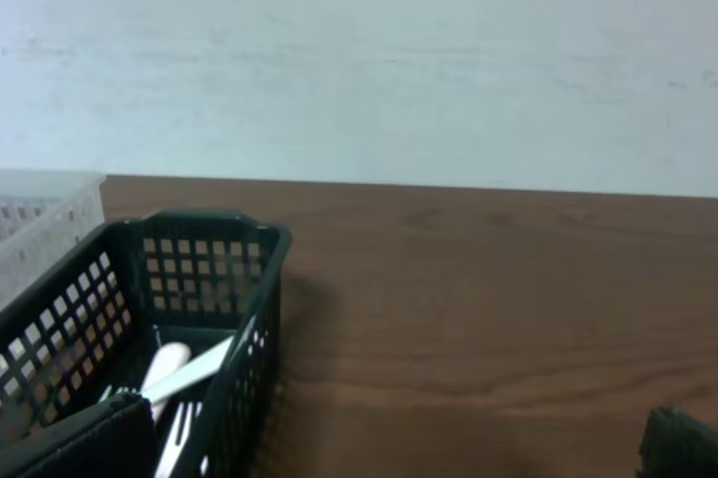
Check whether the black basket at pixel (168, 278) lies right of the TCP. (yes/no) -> No
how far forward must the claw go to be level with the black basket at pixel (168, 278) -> 24.9 centimetres
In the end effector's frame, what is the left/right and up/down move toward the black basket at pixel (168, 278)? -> Left 15.9 centimetres, down 9.6 centimetres
